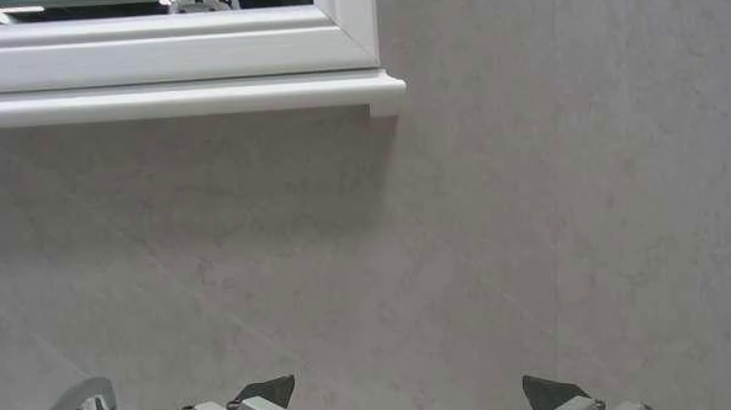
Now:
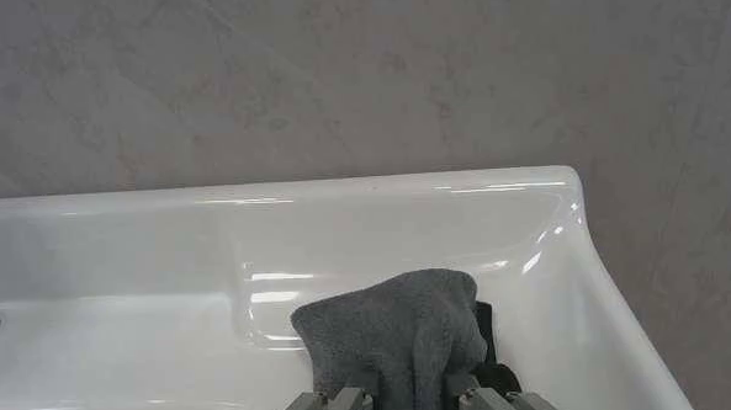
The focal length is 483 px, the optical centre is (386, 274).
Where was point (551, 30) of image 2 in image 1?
[471, 371]
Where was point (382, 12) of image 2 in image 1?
[389, 365]
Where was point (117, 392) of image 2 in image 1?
out of view
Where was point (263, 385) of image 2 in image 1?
out of view
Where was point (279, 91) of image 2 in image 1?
[335, 399]
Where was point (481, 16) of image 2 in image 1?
[436, 366]
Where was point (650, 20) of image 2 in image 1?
[518, 367]
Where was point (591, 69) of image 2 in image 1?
[494, 388]
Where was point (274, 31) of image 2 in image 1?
[335, 373]
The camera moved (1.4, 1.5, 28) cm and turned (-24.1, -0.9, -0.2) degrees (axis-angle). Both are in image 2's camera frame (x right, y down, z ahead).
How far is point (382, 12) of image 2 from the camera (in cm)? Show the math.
In image 1: (389, 365)
Lens distortion: small
With the camera's turn undone = (389, 365) rotated by (24.1, 0.9, 0.2) degrees = (397, 159)
Disparity in y = 159 - 12 = 147 px
Pixels from centre = 159 - 274 = -115 px
Depth = (focal length × move down - pixels from centre × move ahead) / disparity = (483 × 1.5 - (-115) × 28) / 147 = (724.5 - (-3220)) / 147 = 3944.5 / 147 = 26.8 cm
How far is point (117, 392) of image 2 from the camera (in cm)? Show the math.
In image 1: out of view, so can't triangulate
Depth by eye ≈ 27.1 cm
